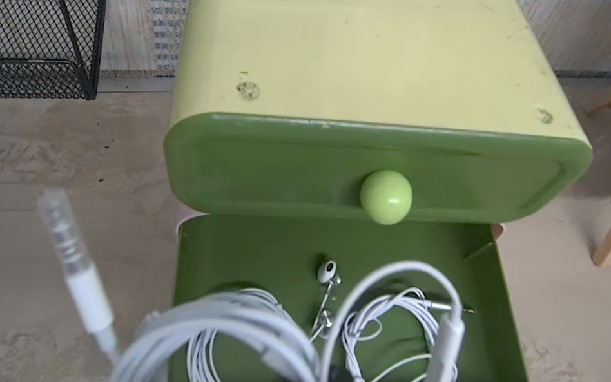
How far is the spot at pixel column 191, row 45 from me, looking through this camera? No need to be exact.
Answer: About 18 cm.
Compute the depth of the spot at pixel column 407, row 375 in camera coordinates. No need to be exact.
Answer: About 27 cm.
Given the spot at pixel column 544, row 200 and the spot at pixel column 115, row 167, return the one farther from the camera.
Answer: The spot at pixel column 115, row 167.
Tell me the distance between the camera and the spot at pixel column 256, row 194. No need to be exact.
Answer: About 20 cm.
